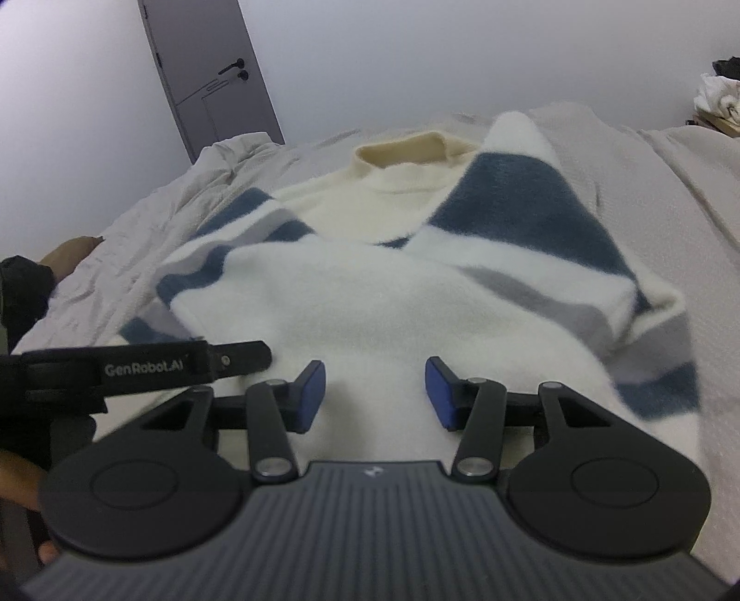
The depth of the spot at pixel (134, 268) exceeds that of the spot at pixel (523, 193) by twenty-one centimetres.
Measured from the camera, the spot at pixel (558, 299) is sixteen centimetres away.
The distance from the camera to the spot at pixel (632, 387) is twelve centimetres.
